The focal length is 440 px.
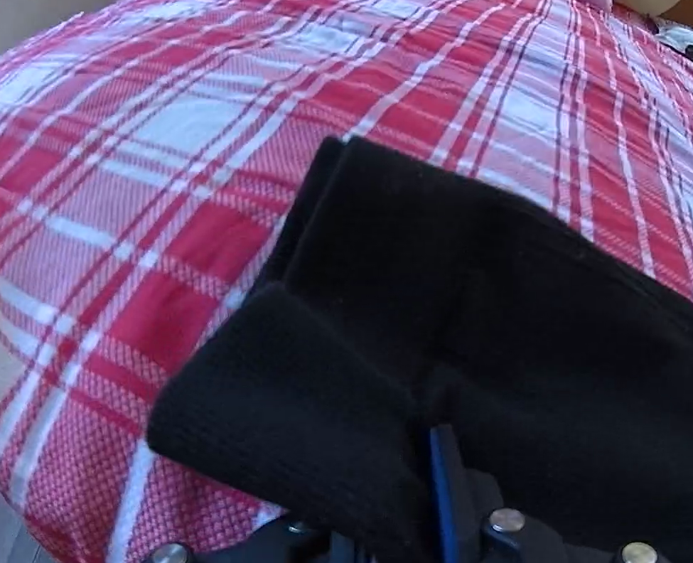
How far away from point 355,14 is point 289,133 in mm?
241

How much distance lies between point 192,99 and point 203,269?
0.123 metres

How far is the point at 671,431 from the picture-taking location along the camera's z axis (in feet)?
0.393

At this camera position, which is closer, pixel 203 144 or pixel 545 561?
pixel 545 561

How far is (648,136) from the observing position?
32.3 cm

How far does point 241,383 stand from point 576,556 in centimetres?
8.1

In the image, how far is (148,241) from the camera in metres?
0.159

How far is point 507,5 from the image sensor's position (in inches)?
22.86

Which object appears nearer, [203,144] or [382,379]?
[382,379]

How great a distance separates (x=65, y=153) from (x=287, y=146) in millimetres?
118

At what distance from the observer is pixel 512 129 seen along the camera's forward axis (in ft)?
0.832

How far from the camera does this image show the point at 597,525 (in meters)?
0.103

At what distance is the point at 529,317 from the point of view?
0.132 meters

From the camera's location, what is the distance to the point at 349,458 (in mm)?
87

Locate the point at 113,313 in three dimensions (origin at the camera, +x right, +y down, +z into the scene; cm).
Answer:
(-8.3, 0.9, 13.9)

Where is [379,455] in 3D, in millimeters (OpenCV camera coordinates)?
(7, 39, 92)

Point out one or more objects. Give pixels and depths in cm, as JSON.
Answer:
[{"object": "black pants", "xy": [553, 376], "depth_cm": 12.7}, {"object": "bedspread", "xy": [126, 162], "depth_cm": 18.5}]

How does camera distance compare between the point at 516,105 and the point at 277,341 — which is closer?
the point at 277,341
